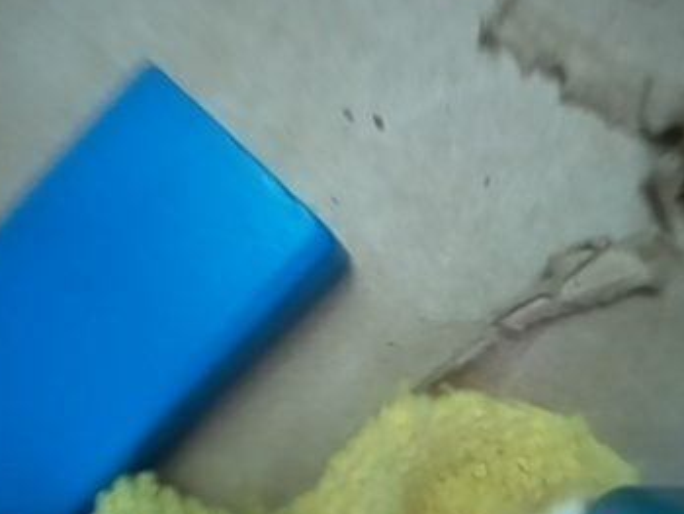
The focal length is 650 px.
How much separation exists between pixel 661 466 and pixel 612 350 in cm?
1.3

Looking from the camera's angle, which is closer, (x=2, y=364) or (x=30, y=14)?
(x=2, y=364)

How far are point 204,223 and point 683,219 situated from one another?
2.00 inches

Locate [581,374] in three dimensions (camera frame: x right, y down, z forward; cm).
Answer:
(2.6, 1.3, 7.1)

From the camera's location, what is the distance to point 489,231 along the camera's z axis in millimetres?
76

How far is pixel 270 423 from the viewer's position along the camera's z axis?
0.076 meters

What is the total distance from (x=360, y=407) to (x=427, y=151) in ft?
0.102

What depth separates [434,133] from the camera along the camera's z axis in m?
0.079

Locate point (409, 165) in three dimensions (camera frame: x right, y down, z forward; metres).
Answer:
(0.008, -0.011, 0.079)

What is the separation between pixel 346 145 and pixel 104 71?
0.034 meters

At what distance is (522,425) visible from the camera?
0.070 metres

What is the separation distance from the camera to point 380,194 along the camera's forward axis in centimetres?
7.9

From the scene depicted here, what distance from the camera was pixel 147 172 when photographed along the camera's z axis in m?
0.068

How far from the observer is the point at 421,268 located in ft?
0.251

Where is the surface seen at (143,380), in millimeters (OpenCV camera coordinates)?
(-20, 12, 64)

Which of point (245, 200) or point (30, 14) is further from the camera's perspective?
point (30, 14)

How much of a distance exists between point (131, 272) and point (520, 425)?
0.147ft

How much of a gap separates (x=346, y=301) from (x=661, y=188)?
37 millimetres

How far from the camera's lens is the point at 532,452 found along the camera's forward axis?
69 mm

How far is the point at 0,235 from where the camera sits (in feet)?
0.223
